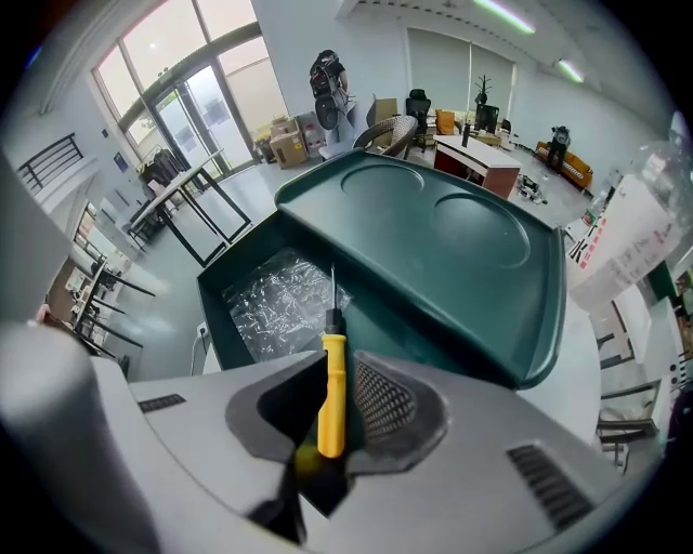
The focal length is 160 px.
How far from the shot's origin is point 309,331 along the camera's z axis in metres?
0.140

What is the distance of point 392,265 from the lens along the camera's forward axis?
0.321 feet

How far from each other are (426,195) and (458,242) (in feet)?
0.188

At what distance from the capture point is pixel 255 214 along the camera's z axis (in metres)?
1.711

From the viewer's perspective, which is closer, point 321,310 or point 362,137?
point 321,310

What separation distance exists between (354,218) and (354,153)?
12.3cm

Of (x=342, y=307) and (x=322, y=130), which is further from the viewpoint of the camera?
(x=322, y=130)

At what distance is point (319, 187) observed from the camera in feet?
0.520

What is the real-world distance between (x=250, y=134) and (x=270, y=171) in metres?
1.135

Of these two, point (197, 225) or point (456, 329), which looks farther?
point (197, 225)

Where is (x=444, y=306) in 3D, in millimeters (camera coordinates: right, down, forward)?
(54, 18, 79)

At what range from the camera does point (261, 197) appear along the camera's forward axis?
6.378 feet

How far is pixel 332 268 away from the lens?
0.165m

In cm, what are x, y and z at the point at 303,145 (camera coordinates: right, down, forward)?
(-66.1, -210.7, 225.8)

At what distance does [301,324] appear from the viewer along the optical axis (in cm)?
14.4

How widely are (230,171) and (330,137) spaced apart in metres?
2.522

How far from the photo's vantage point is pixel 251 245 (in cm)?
16.8
